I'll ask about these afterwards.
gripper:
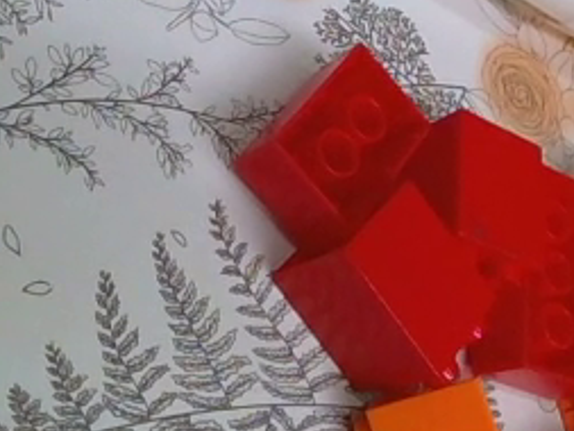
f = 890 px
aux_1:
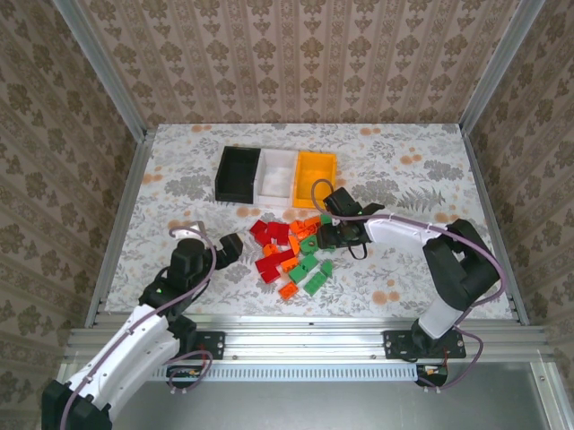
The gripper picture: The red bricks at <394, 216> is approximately 4.8 centimetres in width.
